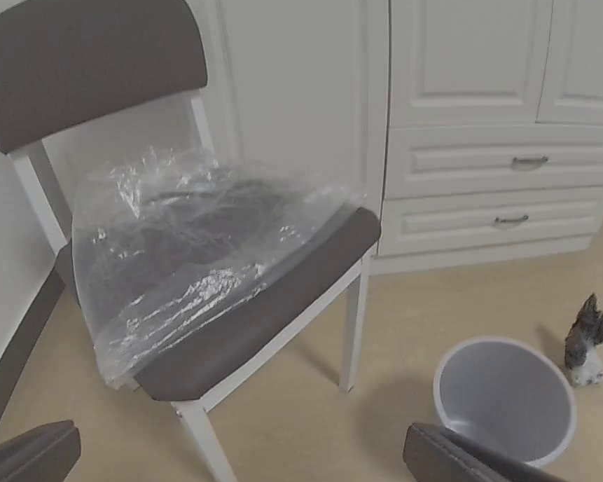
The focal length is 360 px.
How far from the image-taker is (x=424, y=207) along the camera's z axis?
93.6 cm

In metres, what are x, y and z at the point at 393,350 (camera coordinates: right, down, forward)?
(0.224, 0.259, 0.850)

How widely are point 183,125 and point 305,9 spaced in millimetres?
346

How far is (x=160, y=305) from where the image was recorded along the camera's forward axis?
0.328m

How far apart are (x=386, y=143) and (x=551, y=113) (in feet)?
1.477

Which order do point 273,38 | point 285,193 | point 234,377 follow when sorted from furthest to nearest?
point 273,38 > point 285,193 > point 234,377

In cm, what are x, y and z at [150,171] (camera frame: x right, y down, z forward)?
(-22.7, -10.7, 51.7)

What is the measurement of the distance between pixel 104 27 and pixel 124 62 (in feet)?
0.208

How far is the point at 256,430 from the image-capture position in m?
0.688

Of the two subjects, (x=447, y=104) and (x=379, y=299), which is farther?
(x=379, y=299)

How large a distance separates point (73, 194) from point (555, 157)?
4.106 feet

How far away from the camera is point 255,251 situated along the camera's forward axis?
1.321 feet

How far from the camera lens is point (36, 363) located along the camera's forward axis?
2.611 ft

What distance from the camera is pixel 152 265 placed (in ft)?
1.286

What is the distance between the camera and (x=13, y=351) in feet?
2.489

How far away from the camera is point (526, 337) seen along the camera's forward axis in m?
0.854

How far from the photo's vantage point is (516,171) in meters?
0.892

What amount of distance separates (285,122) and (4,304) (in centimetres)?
86.4

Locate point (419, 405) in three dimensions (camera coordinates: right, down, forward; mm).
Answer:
(260, 345, 729)

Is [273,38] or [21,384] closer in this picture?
[273,38]

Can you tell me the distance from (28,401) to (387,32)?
1189 mm

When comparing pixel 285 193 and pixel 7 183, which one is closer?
pixel 285 193

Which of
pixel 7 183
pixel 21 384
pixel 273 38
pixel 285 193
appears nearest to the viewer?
pixel 285 193
